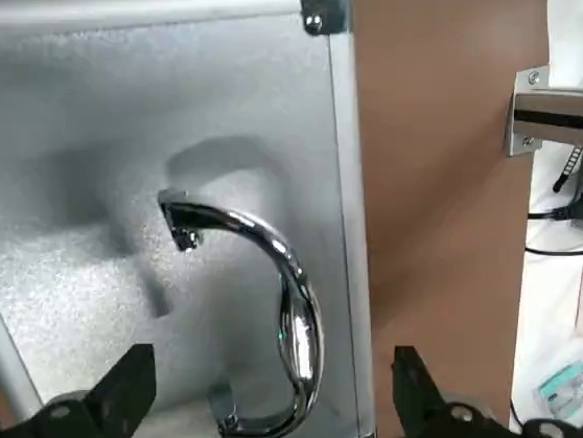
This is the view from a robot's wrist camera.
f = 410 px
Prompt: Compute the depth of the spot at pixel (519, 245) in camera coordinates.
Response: About 17.4 in

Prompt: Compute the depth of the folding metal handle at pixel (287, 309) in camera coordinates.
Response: About 6.3 in

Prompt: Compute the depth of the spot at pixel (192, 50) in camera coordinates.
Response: About 5.2 in

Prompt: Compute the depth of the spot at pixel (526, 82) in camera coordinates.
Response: About 14.4 in

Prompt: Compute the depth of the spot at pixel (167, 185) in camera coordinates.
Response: About 5.7 in

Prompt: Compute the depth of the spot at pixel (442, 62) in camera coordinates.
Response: About 13.3 in

